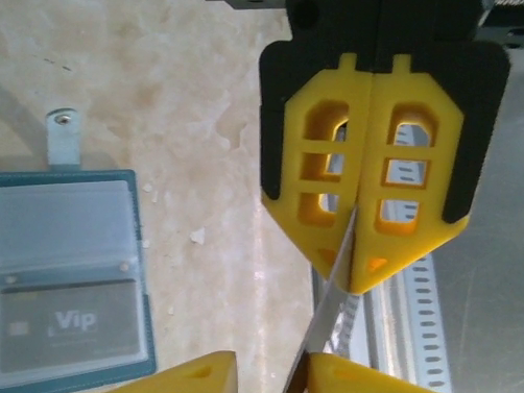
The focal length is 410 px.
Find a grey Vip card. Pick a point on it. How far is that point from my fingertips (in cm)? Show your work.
Where the fingertips would meet: at (272, 374), depth ≈ 9.4 cm
Grey Vip card: at (58, 327), depth ≈ 27.5 cm
Forward = object depth - fingertip depth = 27.5 - 9.4 = 18.1 cm
Right of the fingertips ≈ -14.2 cm
Down from the fingertips ≈ 3.6 cm
Straight-line distance = sqrt(forward^2 + right^2 + down^2) = sqrt(18.1^2 + (-14.2)^2 + 3.6^2) = 23.3 cm
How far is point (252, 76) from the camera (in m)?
0.406
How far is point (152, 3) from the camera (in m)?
0.388
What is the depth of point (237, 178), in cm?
36.8
